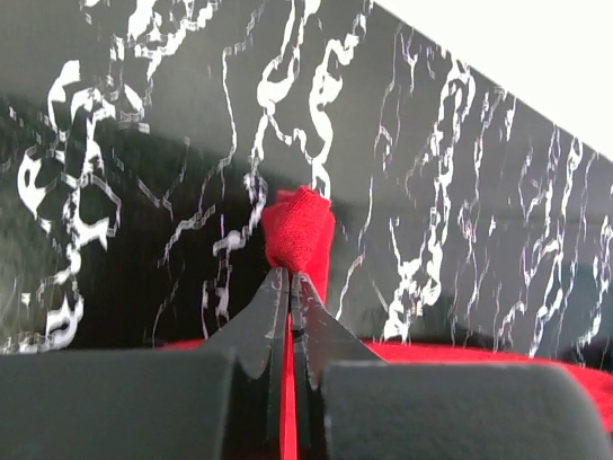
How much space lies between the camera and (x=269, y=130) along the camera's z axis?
0.944 ft

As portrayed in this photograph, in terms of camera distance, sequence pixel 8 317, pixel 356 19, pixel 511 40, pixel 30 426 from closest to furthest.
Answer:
1. pixel 30 426
2. pixel 8 317
3. pixel 356 19
4. pixel 511 40

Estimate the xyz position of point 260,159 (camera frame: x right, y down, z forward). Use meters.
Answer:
(-0.030, -0.046, 0.286)

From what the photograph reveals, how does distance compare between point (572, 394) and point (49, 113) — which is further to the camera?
point (49, 113)

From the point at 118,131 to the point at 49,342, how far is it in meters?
0.118

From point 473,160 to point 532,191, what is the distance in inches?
4.04

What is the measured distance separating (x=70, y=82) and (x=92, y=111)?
0.017 meters

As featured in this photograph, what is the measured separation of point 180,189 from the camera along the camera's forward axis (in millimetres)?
259

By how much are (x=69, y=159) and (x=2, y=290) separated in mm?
73

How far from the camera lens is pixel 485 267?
0.426 metres

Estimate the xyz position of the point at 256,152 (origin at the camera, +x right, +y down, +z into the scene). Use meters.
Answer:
(-0.033, -0.050, 0.283)

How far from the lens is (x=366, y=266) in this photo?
0.343 metres

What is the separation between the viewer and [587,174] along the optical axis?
521 millimetres

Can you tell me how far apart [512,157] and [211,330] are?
0.336m

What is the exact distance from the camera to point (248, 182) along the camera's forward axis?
282 millimetres

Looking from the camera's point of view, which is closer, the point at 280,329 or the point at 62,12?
the point at 280,329

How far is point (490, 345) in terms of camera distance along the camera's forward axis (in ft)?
1.451

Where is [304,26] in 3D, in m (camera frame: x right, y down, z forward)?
(-0.001, -0.138, 0.296)

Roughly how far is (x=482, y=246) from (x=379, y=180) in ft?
0.481

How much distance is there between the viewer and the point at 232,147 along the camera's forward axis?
0.274 metres

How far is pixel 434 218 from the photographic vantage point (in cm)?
38.1

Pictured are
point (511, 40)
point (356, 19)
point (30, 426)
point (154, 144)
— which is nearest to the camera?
point (30, 426)

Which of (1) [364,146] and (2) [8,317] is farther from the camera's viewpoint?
(1) [364,146]
